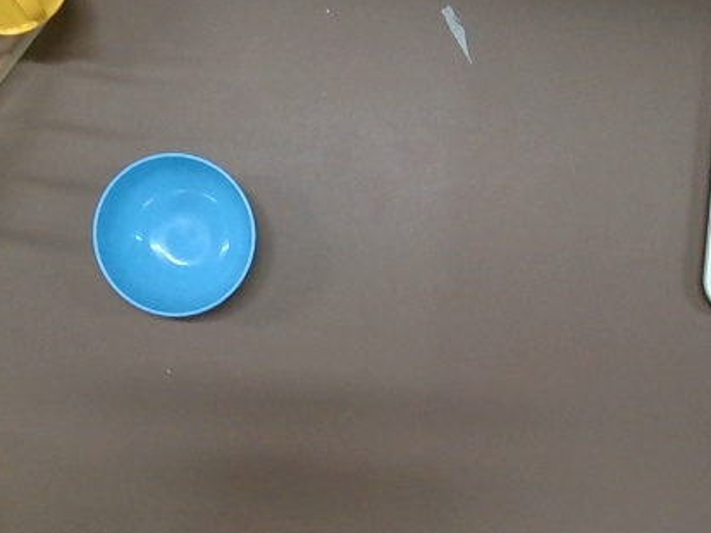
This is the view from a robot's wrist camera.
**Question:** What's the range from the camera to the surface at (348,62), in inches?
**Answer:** Approximately 23.7 inches.

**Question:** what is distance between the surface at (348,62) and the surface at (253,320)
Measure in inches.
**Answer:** It's about 9.6 inches.

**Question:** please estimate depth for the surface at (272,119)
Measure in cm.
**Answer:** Around 60.0 centimetres.

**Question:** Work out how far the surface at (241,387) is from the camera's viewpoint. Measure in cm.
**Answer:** The camera is 60.1 centimetres from the surface at (241,387).

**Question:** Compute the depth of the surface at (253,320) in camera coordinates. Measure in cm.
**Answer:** Roughly 60.1 centimetres.

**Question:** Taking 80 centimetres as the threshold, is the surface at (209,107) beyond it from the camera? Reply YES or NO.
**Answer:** NO

